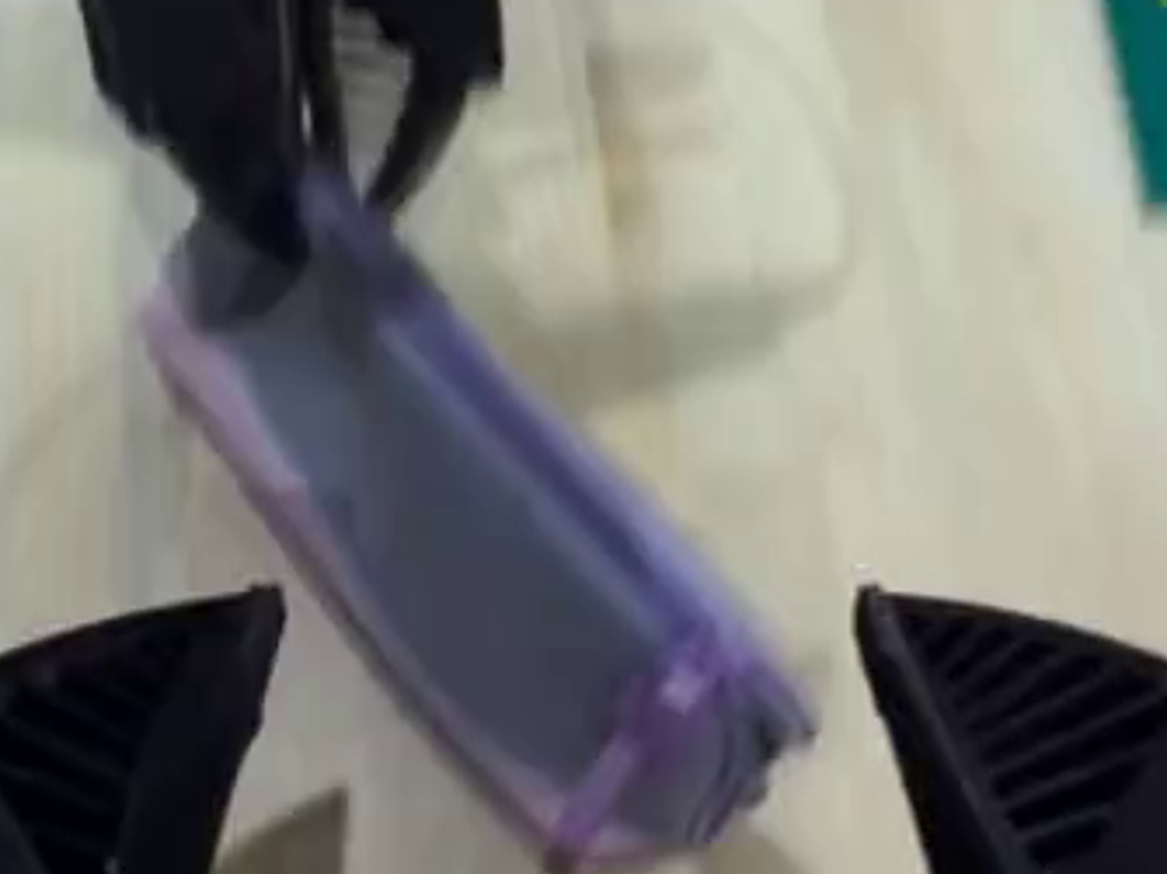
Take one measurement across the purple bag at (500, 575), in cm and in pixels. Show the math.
True size ≈ 20.5 cm
Opposite edges: (193, 234), (725, 824)
Apparent size = √((725 − 193)² + (824 − 234)²) = 794 px
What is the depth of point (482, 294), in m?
0.41
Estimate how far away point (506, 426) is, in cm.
28.6
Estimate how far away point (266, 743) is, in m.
0.35
